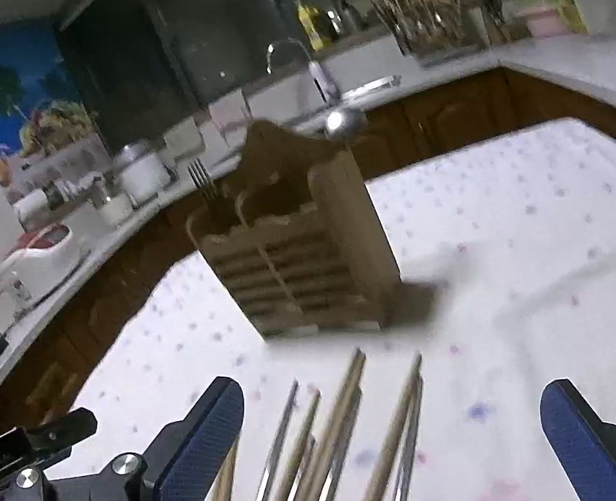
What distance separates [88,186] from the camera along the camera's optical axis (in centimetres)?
191.3

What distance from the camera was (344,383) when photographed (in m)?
0.279

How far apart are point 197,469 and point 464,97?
1.313 m

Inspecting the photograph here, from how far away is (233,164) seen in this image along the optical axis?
57.09 inches

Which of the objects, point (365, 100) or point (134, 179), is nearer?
point (365, 100)

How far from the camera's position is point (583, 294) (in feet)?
0.733

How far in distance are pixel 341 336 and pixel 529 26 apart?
1.596m

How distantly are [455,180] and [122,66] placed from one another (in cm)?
235.7

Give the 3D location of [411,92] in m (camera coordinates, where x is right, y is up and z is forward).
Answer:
(0.315, 0.515, 1.182)

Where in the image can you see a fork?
(202, 183)

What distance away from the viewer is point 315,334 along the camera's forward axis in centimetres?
35.2

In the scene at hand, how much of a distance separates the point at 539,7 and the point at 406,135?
2.594ft

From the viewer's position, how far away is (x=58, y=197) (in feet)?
5.653

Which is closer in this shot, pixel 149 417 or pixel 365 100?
pixel 149 417

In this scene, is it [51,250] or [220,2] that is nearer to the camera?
[51,250]

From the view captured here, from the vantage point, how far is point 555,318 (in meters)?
0.223

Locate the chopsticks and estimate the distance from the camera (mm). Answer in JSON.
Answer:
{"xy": [332, 471], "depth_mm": 218}

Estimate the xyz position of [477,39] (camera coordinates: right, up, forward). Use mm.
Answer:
(674, 921, 1417)

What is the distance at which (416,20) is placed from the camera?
53.16 inches
